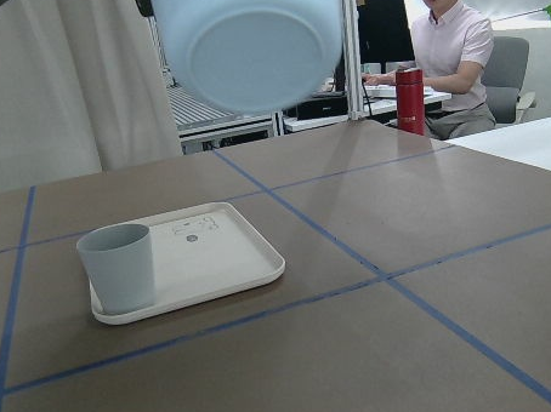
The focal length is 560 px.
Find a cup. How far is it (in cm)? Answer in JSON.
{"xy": [115, 253], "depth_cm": 56.7}
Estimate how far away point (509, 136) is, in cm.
154.3
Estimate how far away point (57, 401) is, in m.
0.481
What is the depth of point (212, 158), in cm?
125.3
